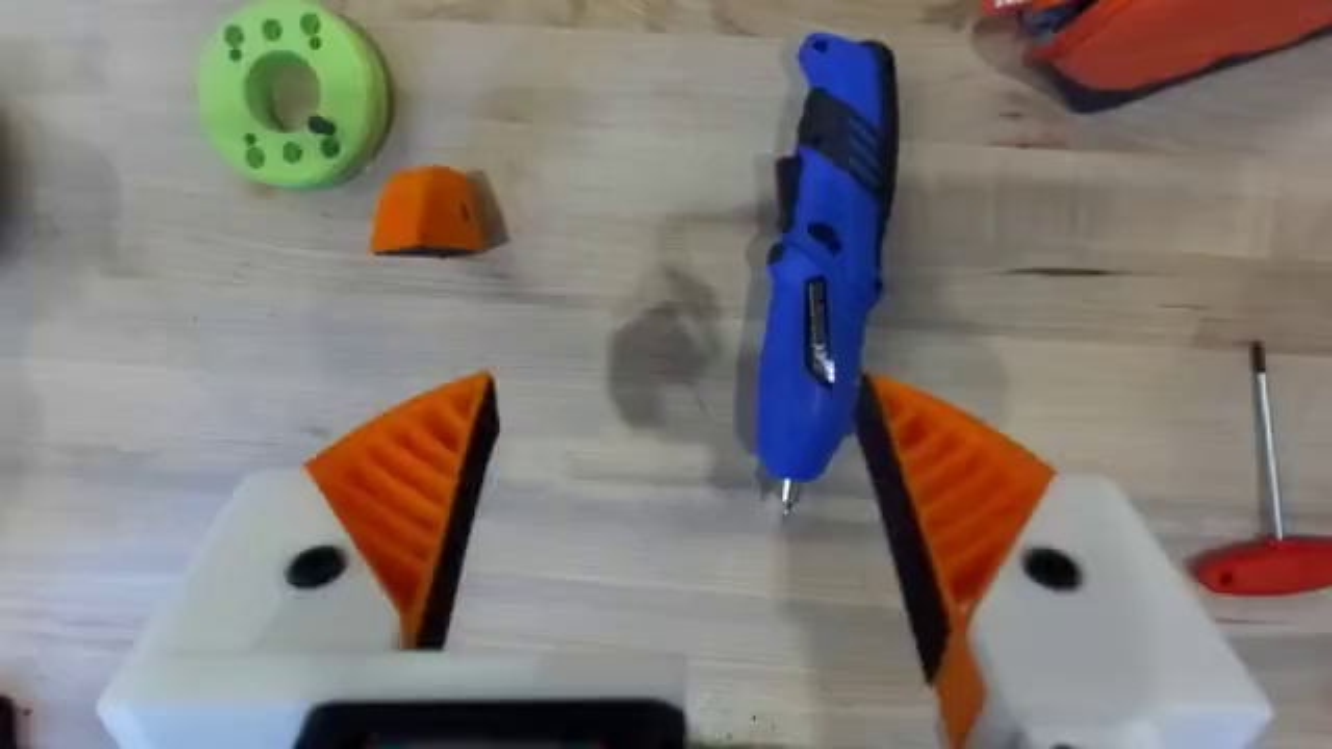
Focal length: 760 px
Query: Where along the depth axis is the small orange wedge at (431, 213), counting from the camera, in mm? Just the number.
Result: 316
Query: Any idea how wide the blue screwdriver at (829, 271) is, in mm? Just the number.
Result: 53
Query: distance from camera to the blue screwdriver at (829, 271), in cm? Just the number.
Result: 33.8
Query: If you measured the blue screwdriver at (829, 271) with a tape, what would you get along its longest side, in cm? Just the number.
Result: 19.8
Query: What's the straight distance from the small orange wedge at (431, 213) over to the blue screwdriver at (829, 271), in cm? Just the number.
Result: 17.2
